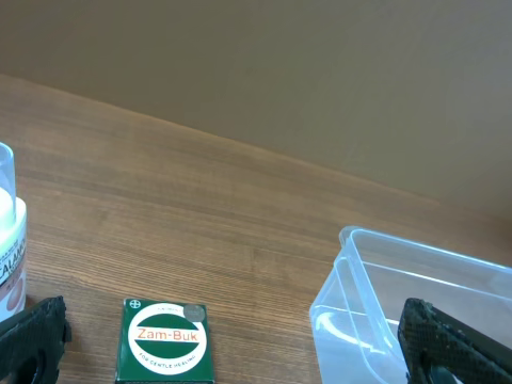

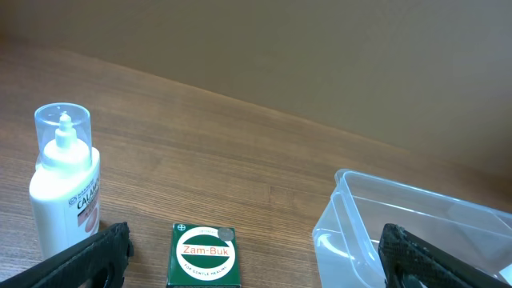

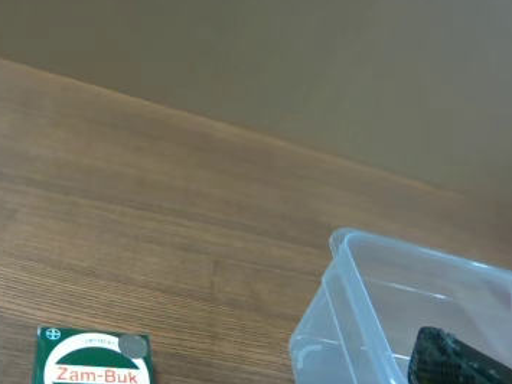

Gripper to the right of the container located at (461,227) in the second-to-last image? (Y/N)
N.
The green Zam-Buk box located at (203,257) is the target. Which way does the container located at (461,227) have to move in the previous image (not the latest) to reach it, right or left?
Left.
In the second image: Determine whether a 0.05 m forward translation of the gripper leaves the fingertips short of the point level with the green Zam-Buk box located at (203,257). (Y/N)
Y.
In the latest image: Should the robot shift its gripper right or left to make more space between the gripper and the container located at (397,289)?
Left.
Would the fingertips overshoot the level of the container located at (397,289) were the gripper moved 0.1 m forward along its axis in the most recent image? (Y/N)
N.
